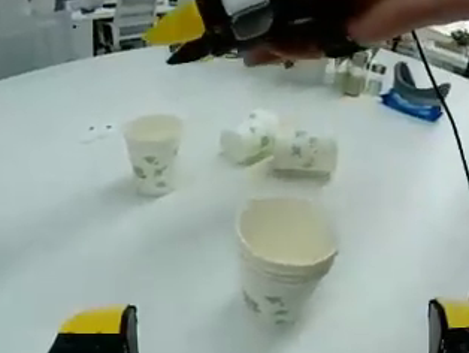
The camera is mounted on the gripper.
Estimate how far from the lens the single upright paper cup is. 0.339 m
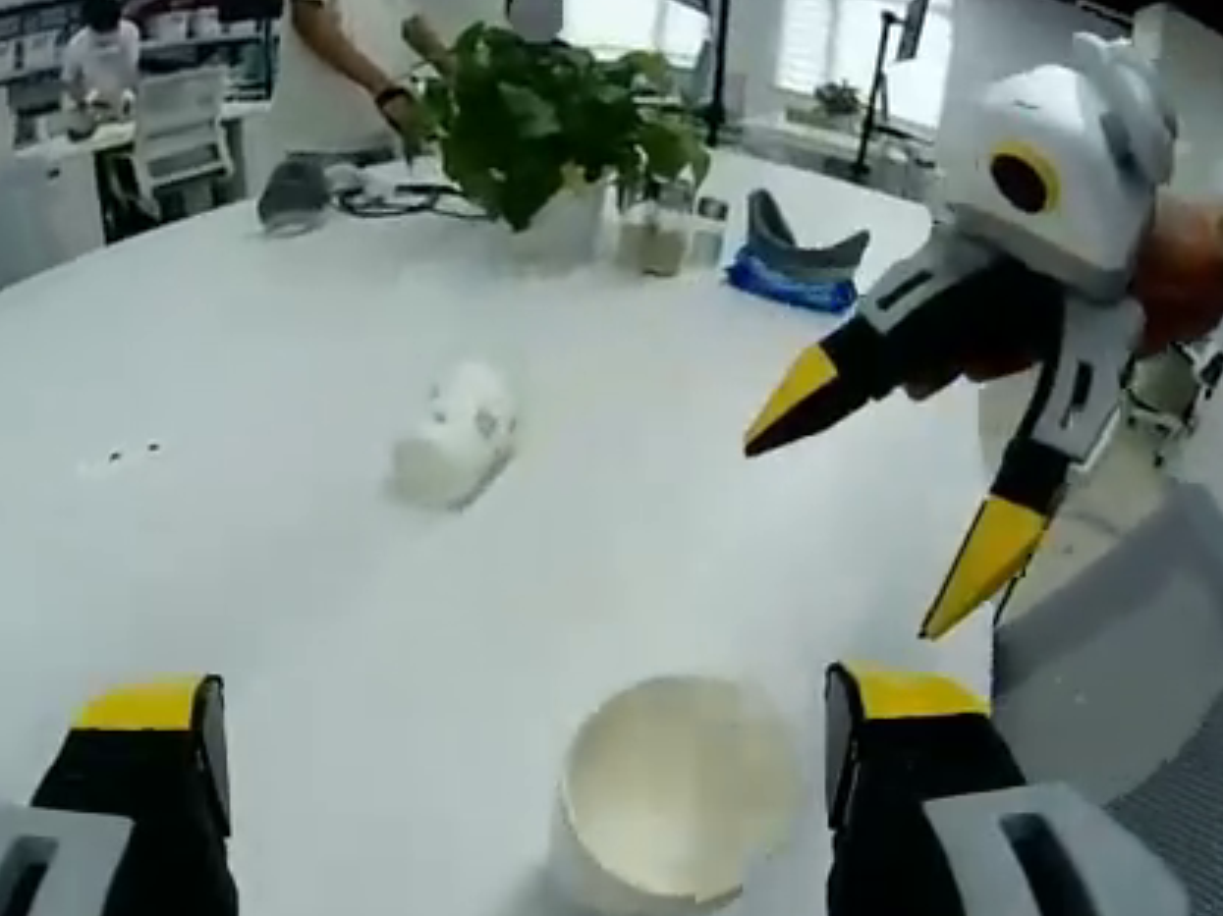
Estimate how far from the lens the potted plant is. 0.658 m
